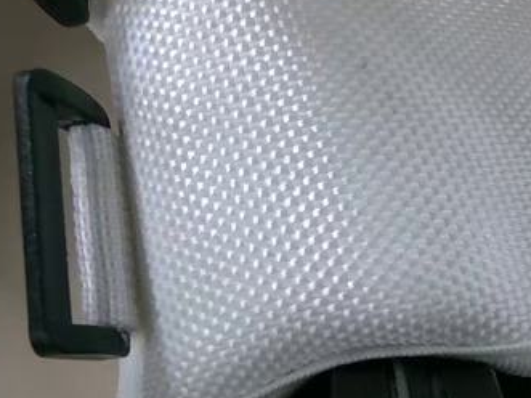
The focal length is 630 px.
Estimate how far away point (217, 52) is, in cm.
7.9
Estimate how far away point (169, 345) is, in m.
0.08
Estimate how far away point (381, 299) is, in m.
0.07
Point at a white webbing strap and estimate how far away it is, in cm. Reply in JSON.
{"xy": [105, 262], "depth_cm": 7.8}
